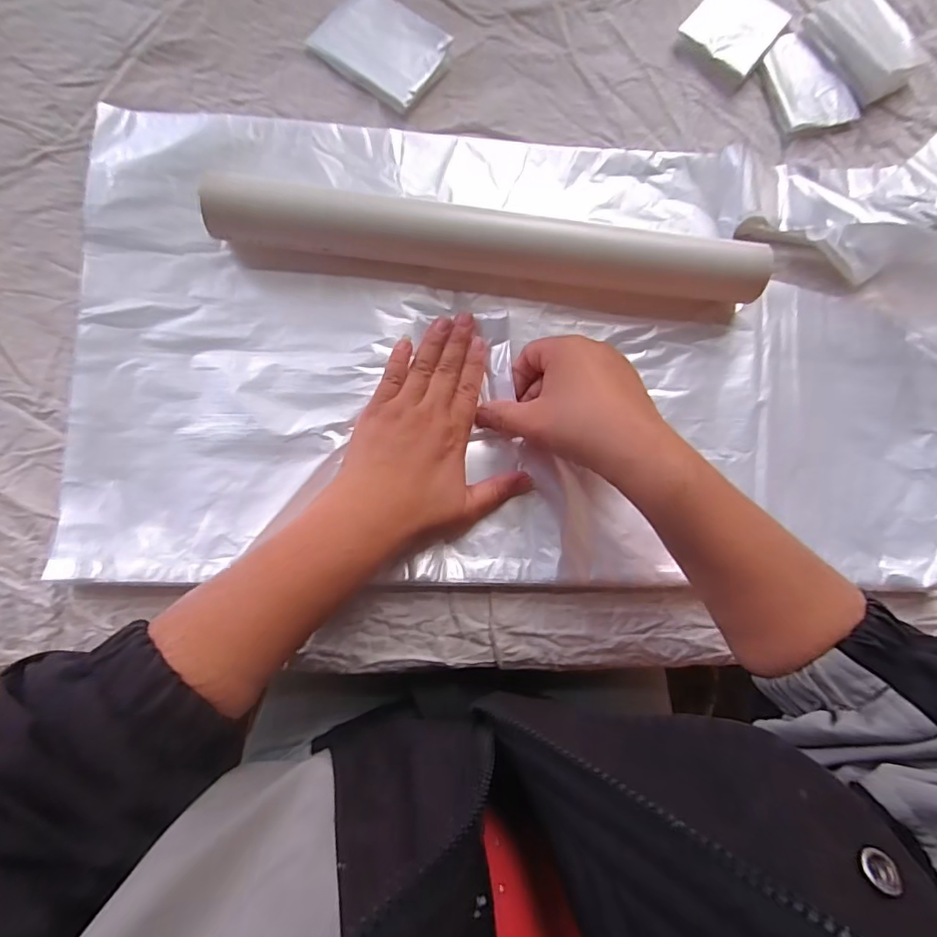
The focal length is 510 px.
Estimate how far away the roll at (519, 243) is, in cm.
34.1
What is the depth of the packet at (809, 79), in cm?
40.6
